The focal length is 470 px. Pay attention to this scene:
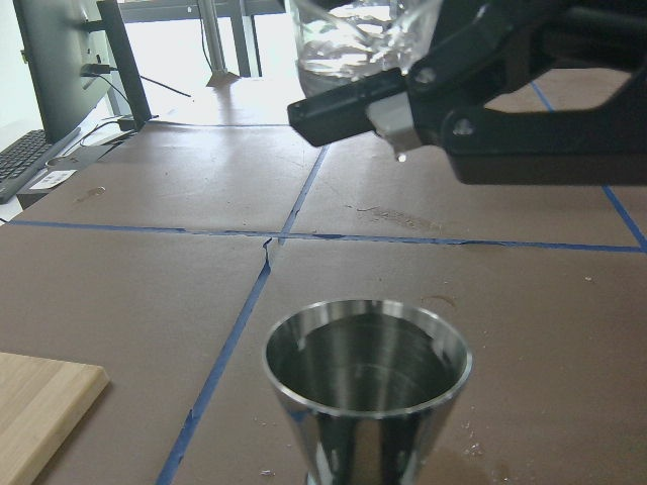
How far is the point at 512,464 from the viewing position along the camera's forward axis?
0.306m

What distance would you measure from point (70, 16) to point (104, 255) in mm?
600

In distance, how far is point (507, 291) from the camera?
1.484 feet

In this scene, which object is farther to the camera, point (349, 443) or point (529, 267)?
point (529, 267)

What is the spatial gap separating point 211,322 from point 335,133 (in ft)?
1.067

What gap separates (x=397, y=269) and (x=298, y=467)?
0.782 feet

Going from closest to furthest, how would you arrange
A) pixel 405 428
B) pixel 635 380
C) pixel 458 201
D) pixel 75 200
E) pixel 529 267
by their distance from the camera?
pixel 405 428
pixel 635 380
pixel 529 267
pixel 458 201
pixel 75 200

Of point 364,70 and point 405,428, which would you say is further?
point 405,428

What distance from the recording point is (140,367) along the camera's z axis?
1.322 ft

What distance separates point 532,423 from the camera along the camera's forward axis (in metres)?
0.330

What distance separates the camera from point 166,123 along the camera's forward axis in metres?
0.977

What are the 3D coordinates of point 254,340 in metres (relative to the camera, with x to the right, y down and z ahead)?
(-0.063, 0.085, 0.422)

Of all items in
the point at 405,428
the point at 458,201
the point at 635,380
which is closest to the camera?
the point at 405,428

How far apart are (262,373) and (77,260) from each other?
1.011 ft

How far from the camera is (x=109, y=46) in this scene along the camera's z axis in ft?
3.362

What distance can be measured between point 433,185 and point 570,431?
0.394 metres

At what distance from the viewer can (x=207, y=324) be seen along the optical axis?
0.444 metres

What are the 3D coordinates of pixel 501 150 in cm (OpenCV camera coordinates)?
(4.7, -2.5, 12.5)

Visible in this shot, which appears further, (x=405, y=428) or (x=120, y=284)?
(x=120, y=284)

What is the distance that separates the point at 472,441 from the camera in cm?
32.2

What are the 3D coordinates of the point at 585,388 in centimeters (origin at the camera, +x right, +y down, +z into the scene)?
(19.6, 10.7, 35.1)

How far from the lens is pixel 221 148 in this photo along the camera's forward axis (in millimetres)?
838

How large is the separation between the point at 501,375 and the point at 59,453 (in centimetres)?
33.4
